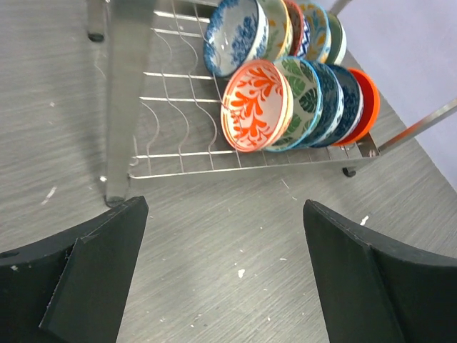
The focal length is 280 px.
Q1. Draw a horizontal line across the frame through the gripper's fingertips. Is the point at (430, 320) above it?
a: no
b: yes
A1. a

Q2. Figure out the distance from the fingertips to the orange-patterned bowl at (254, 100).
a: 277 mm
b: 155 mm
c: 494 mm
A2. a

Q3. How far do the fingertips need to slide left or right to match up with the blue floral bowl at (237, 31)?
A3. right: 14 mm

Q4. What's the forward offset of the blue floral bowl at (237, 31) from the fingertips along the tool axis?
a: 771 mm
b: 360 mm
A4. b

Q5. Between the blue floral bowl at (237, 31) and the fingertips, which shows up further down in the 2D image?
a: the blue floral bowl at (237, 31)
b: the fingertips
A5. b

